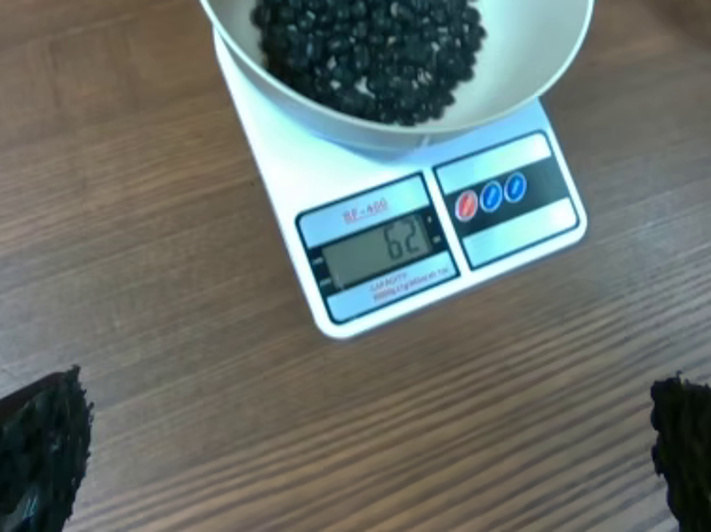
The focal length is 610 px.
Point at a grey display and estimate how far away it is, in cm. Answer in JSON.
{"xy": [390, 247], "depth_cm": 29.4}
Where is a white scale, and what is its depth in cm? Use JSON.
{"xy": [418, 222], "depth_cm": 29.9}
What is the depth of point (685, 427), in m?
0.092
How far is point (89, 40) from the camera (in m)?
0.313
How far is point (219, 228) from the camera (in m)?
0.300
